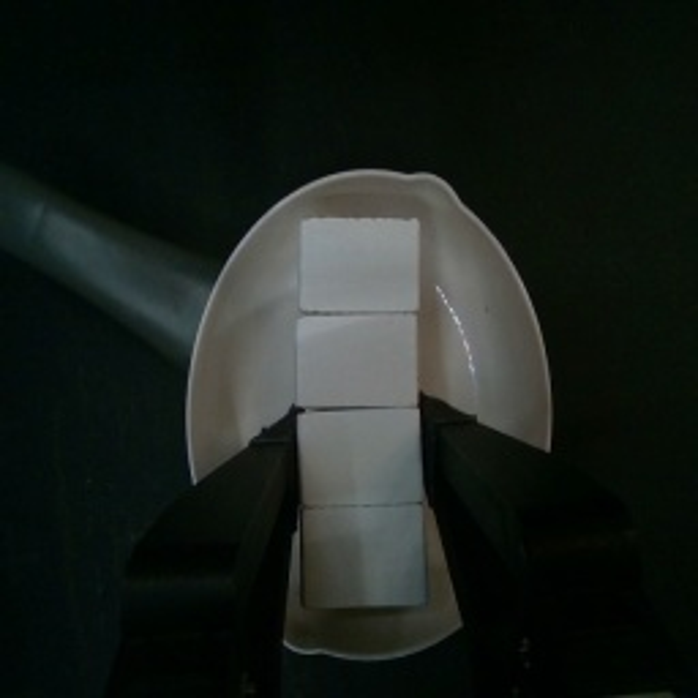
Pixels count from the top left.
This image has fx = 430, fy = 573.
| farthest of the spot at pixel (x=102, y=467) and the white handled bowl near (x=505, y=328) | the spot at pixel (x=102, y=467) |
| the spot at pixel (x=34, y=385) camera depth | 17.8 centimeters |
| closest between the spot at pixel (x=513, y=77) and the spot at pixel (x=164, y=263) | the spot at pixel (x=164, y=263) |
